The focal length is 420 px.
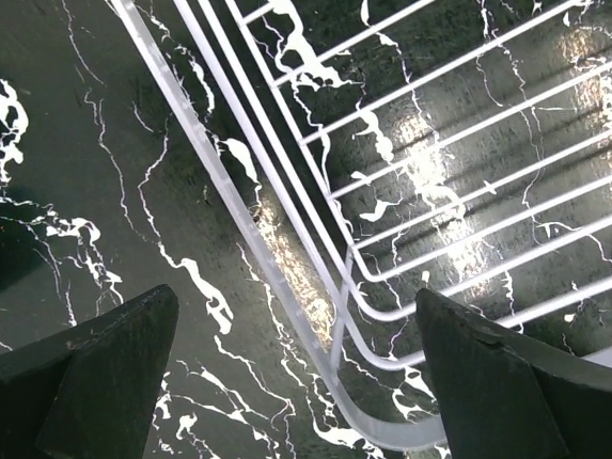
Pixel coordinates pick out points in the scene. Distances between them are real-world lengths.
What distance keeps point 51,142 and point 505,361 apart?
238mm

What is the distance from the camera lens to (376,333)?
9.79 inches

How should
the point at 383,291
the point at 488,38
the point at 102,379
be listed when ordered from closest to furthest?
the point at 102,379, the point at 488,38, the point at 383,291

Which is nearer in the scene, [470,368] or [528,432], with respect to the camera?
[528,432]

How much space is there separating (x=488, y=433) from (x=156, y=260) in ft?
0.648

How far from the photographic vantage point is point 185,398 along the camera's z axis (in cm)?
26.4

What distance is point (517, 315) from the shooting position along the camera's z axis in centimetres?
24.3

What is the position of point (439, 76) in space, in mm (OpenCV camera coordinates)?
(67, -77, 211)

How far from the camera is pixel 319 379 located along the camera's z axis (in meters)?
0.258

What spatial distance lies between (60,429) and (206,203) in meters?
0.164

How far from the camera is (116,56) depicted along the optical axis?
0.212m

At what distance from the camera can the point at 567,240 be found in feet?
0.758

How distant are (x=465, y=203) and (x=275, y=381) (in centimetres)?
15.6

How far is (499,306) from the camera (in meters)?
0.242

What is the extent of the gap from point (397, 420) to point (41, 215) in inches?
9.84

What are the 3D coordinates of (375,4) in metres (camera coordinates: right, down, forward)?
(0.034, -0.108, 0.203)

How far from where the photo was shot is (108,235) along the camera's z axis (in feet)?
0.777

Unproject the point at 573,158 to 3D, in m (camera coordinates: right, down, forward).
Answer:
(0.141, -0.037, 0.220)

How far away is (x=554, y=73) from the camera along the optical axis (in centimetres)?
20.9

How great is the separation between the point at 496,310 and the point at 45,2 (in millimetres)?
291

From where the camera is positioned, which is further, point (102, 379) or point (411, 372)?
point (411, 372)

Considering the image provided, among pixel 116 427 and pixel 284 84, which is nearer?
pixel 116 427

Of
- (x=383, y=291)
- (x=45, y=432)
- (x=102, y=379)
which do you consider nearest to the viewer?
(x=45, y=432)
